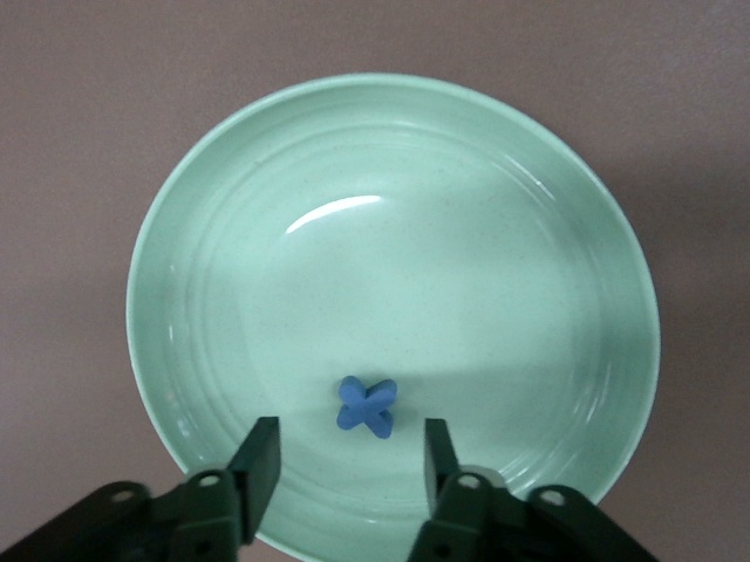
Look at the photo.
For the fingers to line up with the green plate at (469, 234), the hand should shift 1.8 inches to the right.
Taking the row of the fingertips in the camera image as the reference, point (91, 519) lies below it.
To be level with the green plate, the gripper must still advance 0.6 inches.
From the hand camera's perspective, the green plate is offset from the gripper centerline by 3.2 inches up.
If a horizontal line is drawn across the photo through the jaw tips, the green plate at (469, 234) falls above it.
